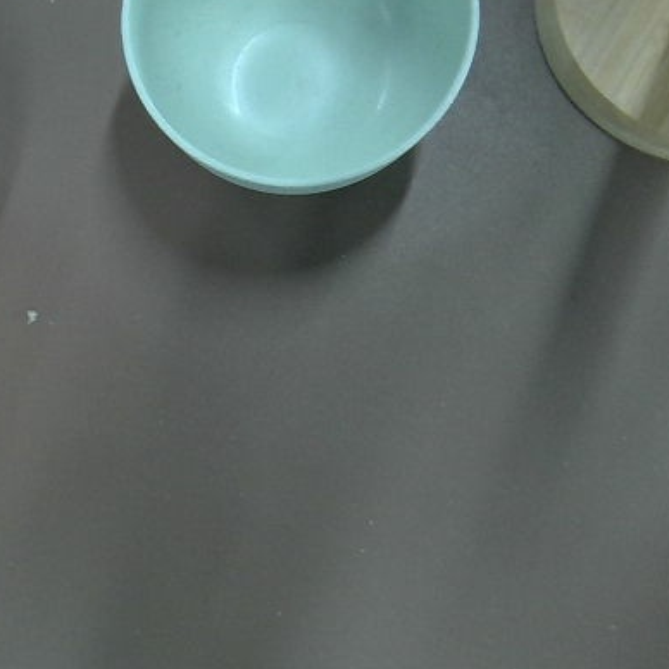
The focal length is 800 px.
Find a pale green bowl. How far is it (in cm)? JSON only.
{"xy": [297, 87], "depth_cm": 35.0}
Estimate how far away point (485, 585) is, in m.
0.332
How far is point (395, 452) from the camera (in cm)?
33.9
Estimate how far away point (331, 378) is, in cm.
34.4
